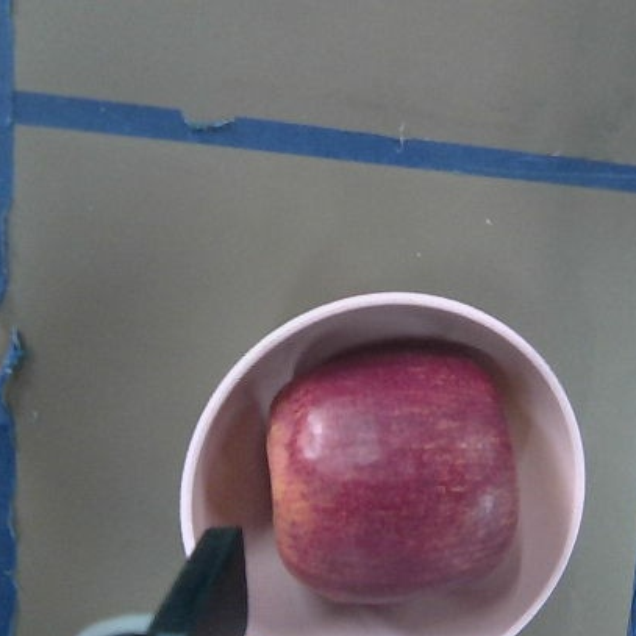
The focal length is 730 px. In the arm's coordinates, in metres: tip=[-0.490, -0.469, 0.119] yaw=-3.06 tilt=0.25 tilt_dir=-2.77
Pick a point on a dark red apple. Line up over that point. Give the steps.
Dark red apple: pixel (391, 461)
Where the gripper would land: (417, 493)
Gap right in the image ≈ -0.006 m
Gap up in the image ≈ 0.010 m
Image right, in the arm's axes = (cos(yaw), sin(yaw)) = (cos(-3.06), sin(-3.06)) = (-0.997, -0.082)
Image up, in the arm's axes = (-sin(yaw), cos(yaw)) = (0.082, -0.997)
Move = gap right × image right + gap up × image up = -0.006 × (-0.997, -0.082) + 0.010 × (0.082, -0.997) = (0.007, -0.009) m
New position = tip + move = (-0.490, -0.469) + (0.007, -0.009) = (-0.483, -0.478) m
Distance to move = √(0.007² + (-0.009)²) = 0.011 m
Lined up to begin with (within 0.02 m)? 0.011 < 0.02, so yes
